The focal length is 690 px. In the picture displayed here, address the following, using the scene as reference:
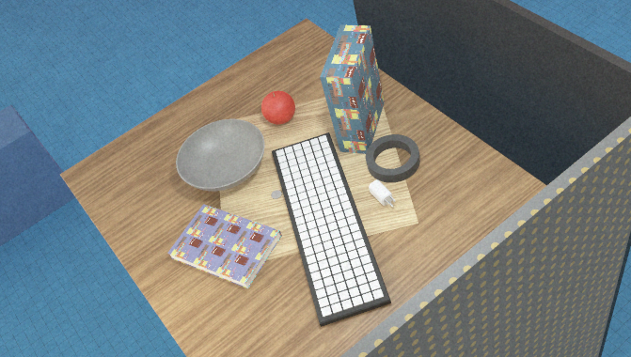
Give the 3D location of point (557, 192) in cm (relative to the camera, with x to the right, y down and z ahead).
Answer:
(31.6, 1.8, 88.7)

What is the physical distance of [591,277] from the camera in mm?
1178

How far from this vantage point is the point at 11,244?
2.67m

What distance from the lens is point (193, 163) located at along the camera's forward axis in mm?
1487

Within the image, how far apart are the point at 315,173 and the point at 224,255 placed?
250 millimetres

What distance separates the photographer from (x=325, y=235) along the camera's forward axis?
1297mm

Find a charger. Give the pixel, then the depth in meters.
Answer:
(381, 194), 1.318 meters

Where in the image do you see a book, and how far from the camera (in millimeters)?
[226, 245], 1328 millimeters

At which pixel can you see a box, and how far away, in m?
(353, 88), 1.283 m

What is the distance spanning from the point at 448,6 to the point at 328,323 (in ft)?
2.44

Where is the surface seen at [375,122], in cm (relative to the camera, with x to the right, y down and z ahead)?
(12.8, -11.9, 145.5)

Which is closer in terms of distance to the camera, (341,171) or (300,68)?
(341,171)

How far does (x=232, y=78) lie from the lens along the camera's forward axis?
5.476 feet

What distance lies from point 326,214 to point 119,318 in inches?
51.01

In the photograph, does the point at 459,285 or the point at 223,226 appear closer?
the point at 459,285

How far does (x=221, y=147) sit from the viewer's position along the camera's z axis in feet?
4.97

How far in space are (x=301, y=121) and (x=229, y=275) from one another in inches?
16.25

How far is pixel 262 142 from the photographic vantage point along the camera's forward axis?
4.736ft

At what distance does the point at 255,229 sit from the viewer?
1.34 m

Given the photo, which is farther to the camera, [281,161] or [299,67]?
[299,67]

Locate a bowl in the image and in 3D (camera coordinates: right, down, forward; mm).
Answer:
(220,155), at (-207, -50, 1506)
